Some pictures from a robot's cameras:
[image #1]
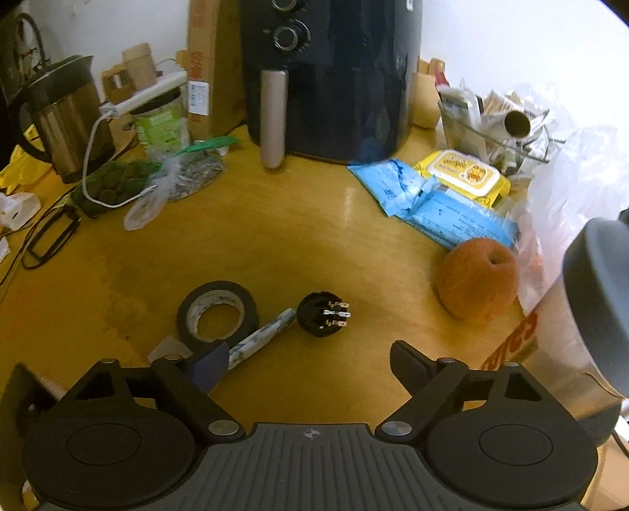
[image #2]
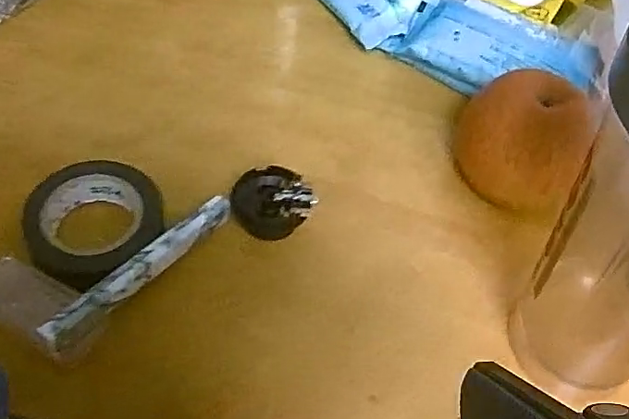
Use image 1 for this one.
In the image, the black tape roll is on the left.
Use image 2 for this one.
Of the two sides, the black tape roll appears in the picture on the left.
